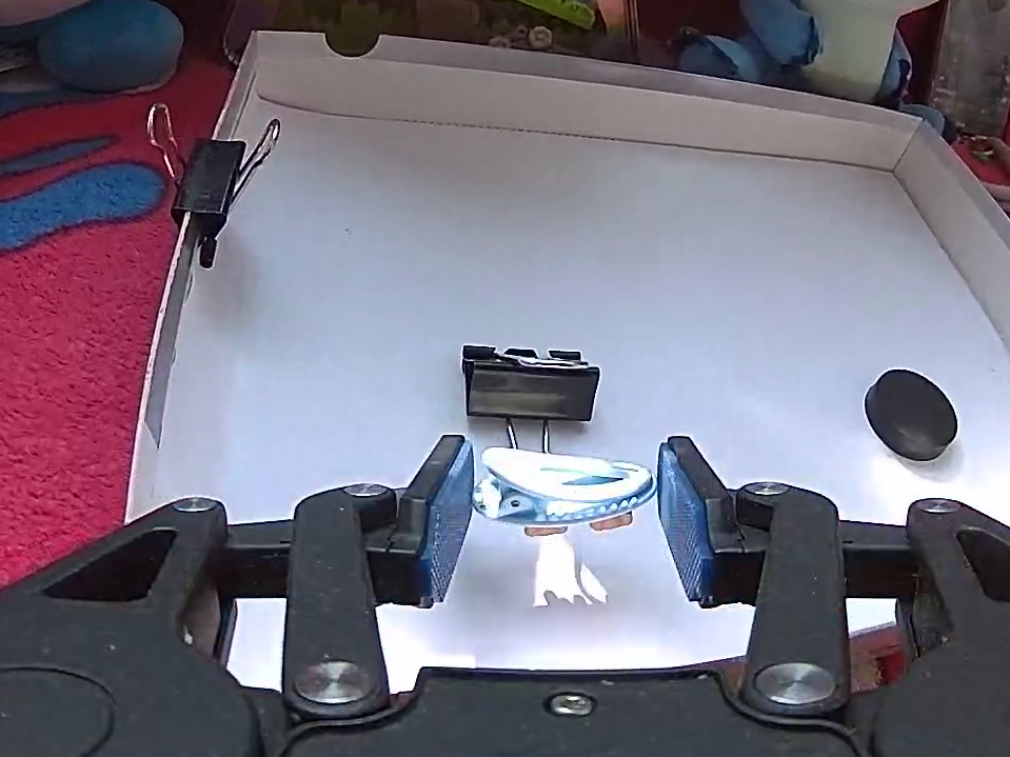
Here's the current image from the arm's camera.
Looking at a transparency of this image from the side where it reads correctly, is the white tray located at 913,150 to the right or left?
right

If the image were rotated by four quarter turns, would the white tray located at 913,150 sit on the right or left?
right

